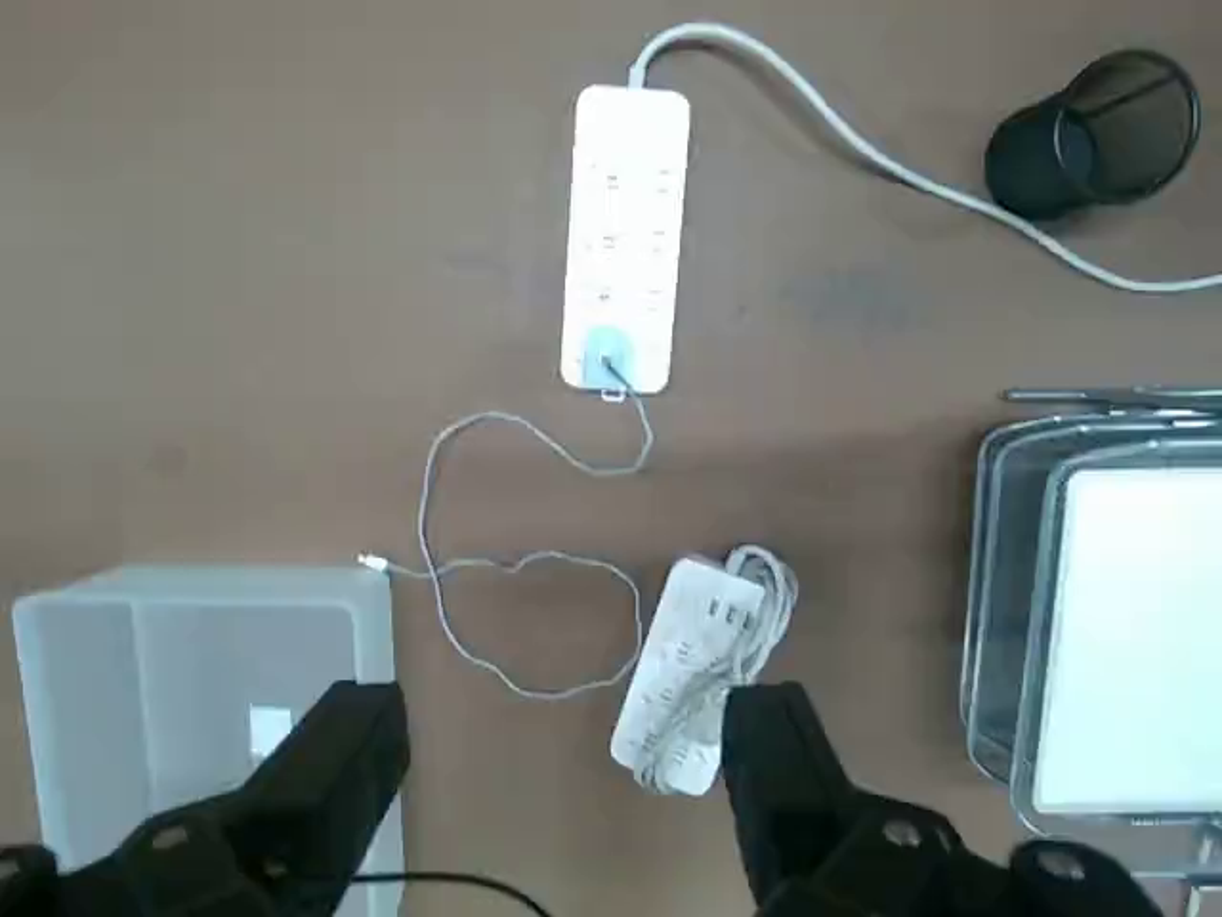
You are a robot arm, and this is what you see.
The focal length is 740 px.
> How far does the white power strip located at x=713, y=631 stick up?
Its top is 6.1 centimeters up.
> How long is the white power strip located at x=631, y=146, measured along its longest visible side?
I'd guess 21.3 centimeters.
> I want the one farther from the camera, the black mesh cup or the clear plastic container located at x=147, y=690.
The clear plastic container sits farther back.
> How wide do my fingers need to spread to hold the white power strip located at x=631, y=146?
My estimate is 7.9 centimeters.
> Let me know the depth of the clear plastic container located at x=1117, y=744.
I'd estimate 45.0 centimeters.
